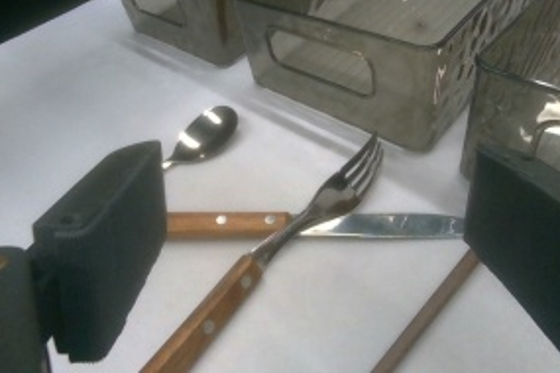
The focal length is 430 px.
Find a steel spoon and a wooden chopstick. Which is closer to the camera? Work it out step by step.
Steel spoon: pixel (205, 136), depth ≈ 28.7 cm
Wooden chopstick: pixel (466, 264), depth ≈ 20.0 cm
Compare the depths: 20.0 < 28.7
Closer: wooden chopstick
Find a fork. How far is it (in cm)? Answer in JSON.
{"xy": [342, 191], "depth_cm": 22.9}
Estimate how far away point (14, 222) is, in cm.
27.4
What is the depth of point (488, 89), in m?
0.191
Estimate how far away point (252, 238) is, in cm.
23.3
